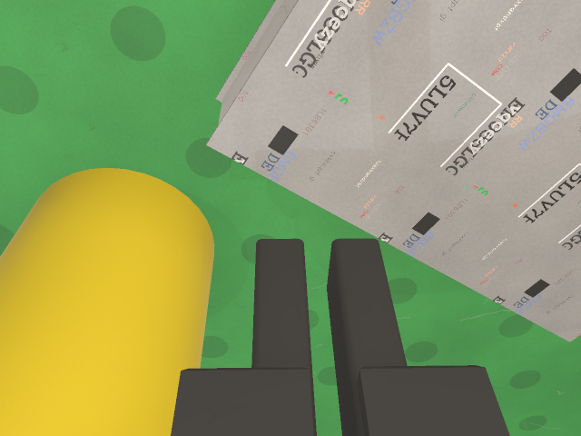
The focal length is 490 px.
| sensor-to-surface at 190,224 distance | 0.186 metres |
| sensor-to-surface at 67,228 distance | 0.156 metres |
| sensor-to-book at pixel 428,133 distance | 0.144 metres |
| sensor-to-mug at pixel 102,306 distance | 0.134 metres |
| sensor-to-surface at 313,229 distance | 0.208 metres |
